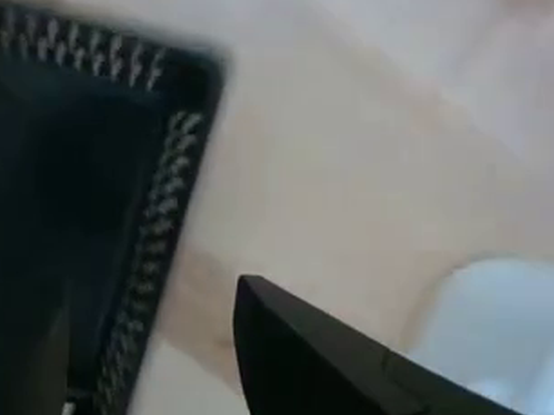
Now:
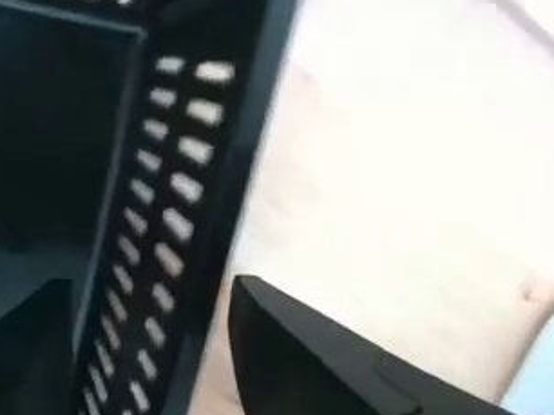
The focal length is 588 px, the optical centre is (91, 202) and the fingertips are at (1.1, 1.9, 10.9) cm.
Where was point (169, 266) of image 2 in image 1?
[159, 239]
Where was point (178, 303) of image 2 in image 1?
[159, 266]
